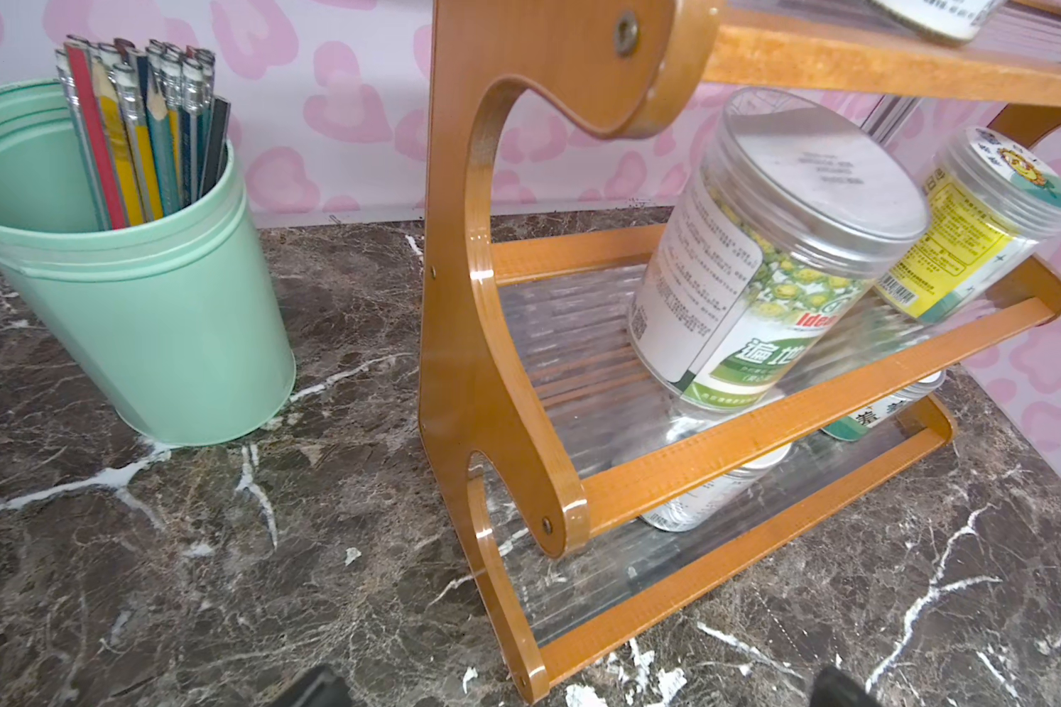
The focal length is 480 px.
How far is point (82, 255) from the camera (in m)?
0.190
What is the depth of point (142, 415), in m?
0.277
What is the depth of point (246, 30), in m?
0.333
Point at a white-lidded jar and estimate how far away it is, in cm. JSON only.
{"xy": [800, 213], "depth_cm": 15.5}
